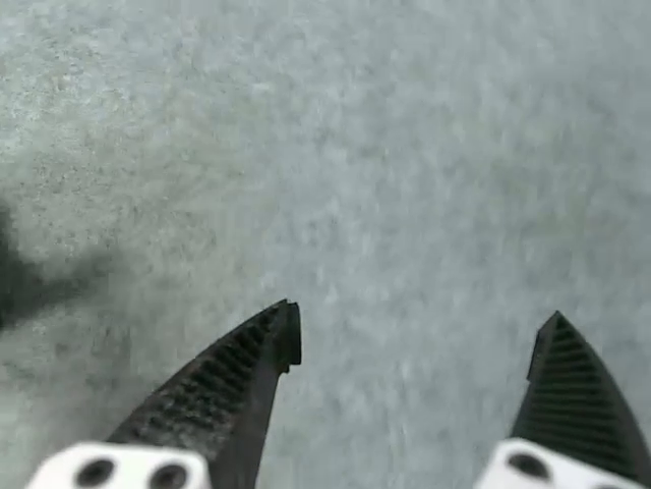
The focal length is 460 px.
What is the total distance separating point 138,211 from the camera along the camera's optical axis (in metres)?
0.31

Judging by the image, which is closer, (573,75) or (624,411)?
(624,411)

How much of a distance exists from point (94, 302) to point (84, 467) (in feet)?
0.83

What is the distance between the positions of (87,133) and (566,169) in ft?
1.05

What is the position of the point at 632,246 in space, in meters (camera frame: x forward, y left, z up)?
(0.292, -0.197, -0.005)

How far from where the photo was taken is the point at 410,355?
28.5 cm

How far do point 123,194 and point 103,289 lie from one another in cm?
6.4

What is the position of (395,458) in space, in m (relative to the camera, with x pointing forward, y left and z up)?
(0.277, -0.045, -0.132)

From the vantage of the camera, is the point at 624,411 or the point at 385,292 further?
the point at 385,292

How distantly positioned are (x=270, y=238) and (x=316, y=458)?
5.40 inches

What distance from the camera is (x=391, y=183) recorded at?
11.86 inches

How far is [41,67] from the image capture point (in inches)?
12.96

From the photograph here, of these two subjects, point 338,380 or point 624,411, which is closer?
point 624,411

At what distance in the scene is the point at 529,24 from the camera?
1.017 feet

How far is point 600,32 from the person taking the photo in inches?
12.15

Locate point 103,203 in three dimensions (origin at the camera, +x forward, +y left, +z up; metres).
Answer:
(0.310, 0.145, 0.023)

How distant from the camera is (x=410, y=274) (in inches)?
11.52

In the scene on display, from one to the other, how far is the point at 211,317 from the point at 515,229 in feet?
0.66

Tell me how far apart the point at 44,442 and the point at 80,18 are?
28.8 centimetres

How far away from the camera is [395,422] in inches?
11.02

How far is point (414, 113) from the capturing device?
0.31m
